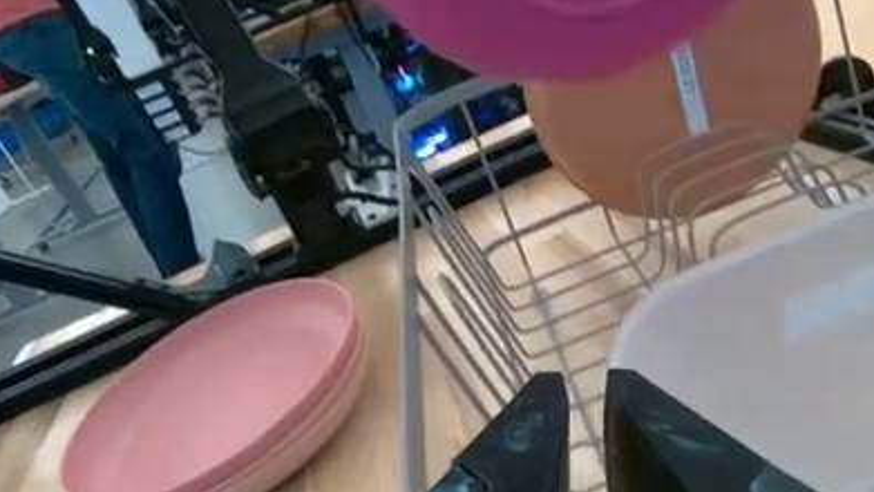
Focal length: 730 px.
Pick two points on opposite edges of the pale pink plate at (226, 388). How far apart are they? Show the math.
Actual span ~ 19.3 cm
Edge pixels: (63, 488), (355, 310)
Span in pixels = sqrt((355 - 63)**2 + (488 - 310)**2) = 342 px
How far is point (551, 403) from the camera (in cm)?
9.0
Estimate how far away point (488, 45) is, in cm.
28.4
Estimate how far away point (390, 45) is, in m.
2.32
